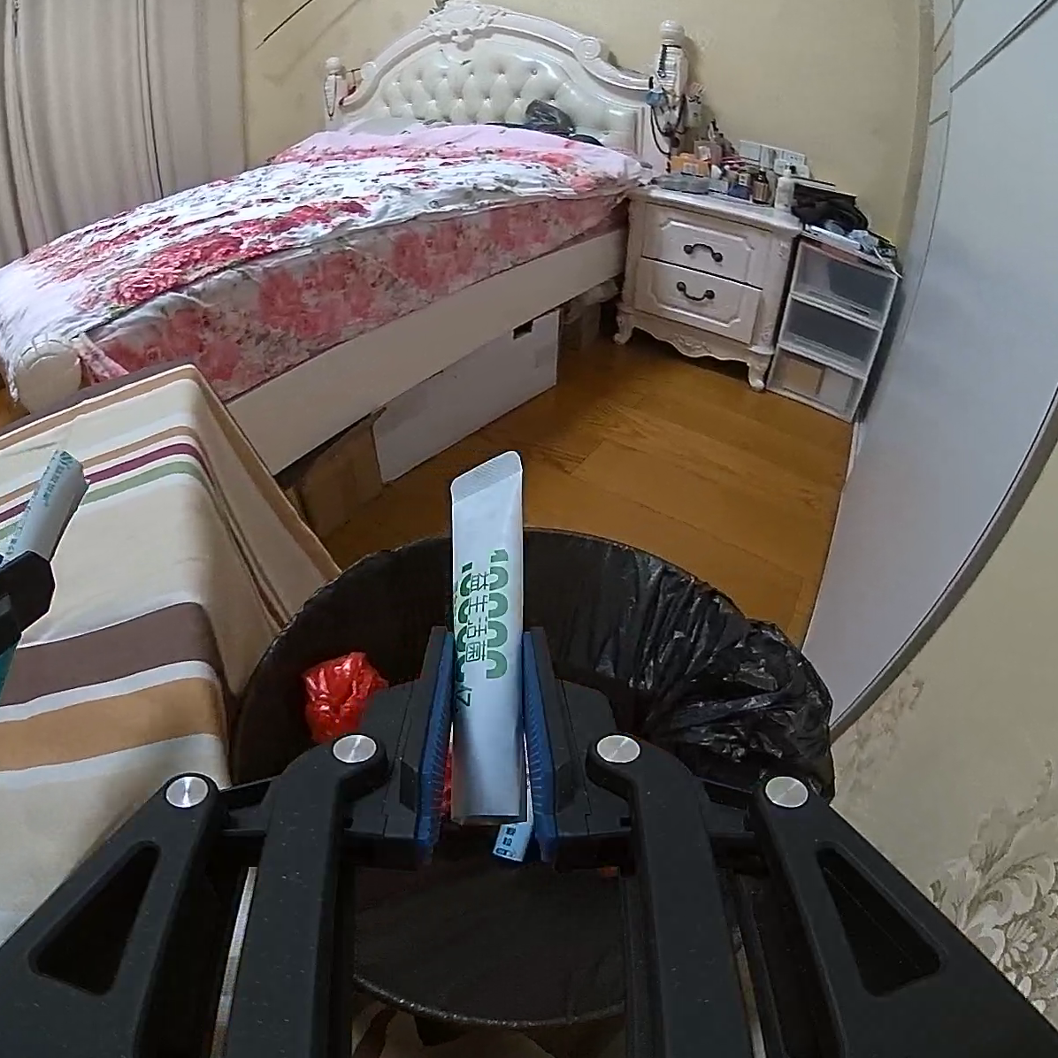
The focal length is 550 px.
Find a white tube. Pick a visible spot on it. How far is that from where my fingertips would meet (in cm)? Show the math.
Where the fingertips would meet: at (493, 661), depth ≈ 12.9 cm
White tube: at (486, 647), depth ≈ 11.4 cm
Ahead = object depth − fingertip depth = 11.4 − 12.9 = -1.5 cm
Right of the fingertips ≈ -0.2 cm
Down from the fingertips ≈ -0.7 cm
Straight-line distance = √(ahead² + right² + down²) = √((-1.5)² + (-0.2)² + (-0.7)²) = 1.7 cm
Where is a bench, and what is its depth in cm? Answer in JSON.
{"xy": [151, 471], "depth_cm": 26.0}
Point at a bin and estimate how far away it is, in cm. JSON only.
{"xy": [708, 647], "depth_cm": 26.7}
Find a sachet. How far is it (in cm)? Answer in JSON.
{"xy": [53, 498], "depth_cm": 12.2}
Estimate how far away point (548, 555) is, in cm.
32.7
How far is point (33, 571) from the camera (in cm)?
10.8
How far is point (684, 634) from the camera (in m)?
0.278
